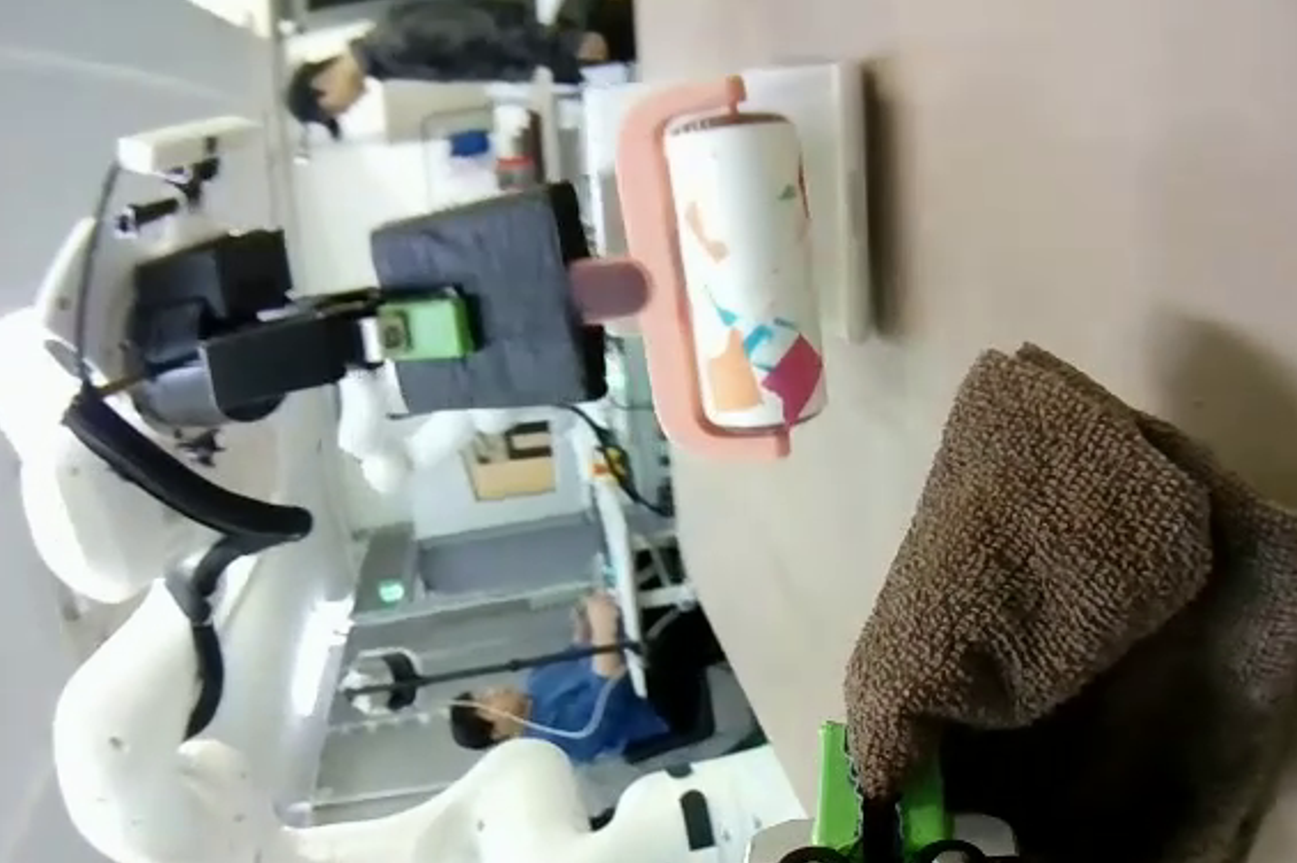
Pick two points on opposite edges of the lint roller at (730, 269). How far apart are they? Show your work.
Real size: about 5.4 cm
Endpoints: (653, 282), (812, 257)
Apparent size = sqrt((812 - 653)^2 + (282 - 257)^2) = 161 px
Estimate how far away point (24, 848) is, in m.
1.549
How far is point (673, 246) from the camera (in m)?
0.265
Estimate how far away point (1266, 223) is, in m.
0.124
